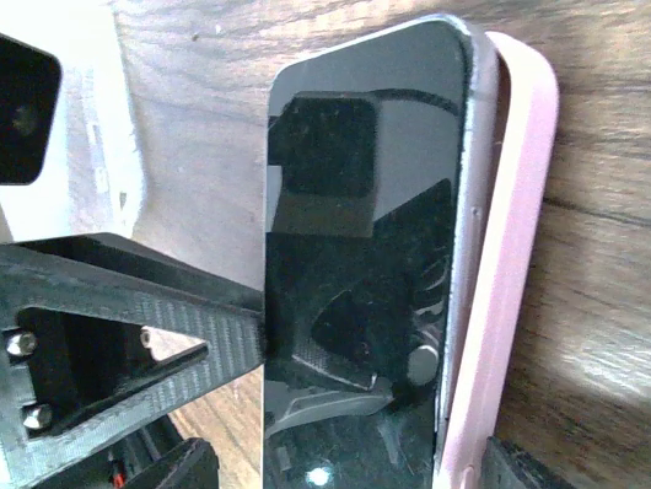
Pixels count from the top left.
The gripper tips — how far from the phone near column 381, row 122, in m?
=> It measures 0.070 metres.
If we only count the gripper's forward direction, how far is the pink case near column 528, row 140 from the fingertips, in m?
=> It's 0.014 metres.
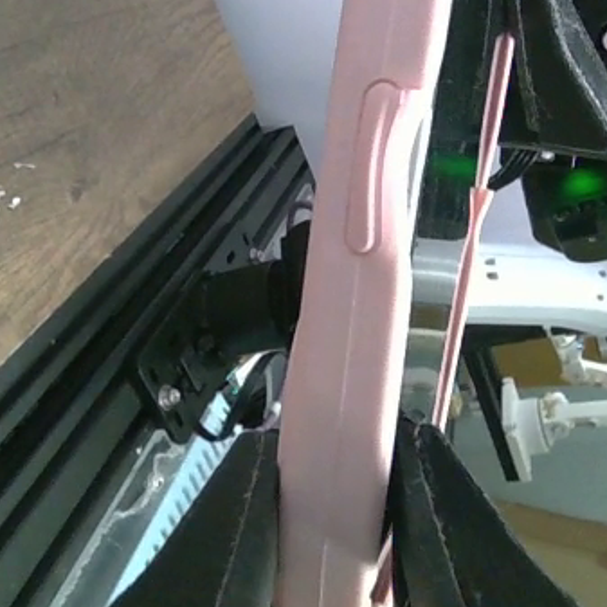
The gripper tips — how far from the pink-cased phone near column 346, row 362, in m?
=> It measures 0.023 metres.
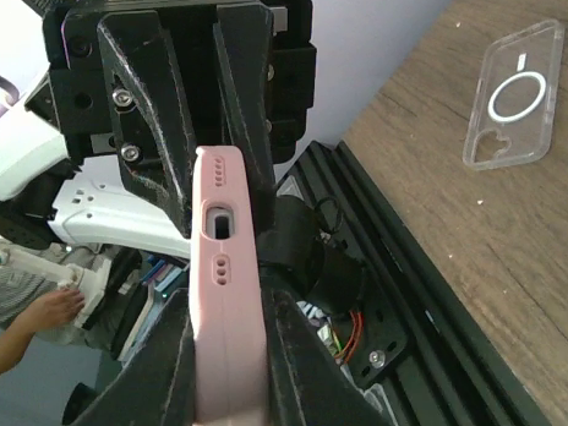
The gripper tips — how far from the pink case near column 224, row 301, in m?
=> It measures 0.025 metres.
